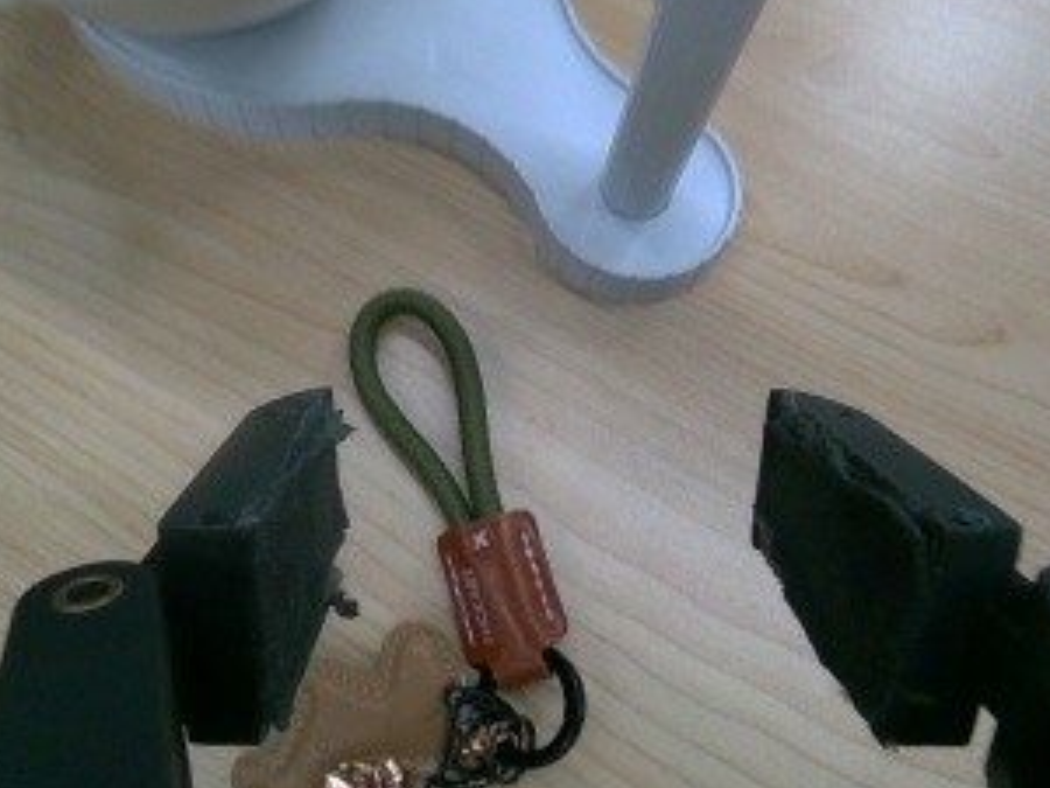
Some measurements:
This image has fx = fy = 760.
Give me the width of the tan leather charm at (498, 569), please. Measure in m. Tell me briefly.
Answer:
Around 0.024m, I'd say.
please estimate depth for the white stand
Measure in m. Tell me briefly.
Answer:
About 0.218m from the camera.
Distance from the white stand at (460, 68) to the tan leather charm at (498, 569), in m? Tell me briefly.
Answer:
Roughly 0.141m.
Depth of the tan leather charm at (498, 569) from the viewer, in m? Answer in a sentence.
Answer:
The tan leather charm at (498, 569) sits about 0.179m away.
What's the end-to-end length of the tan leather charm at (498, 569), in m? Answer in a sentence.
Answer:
It's 0.038m long.
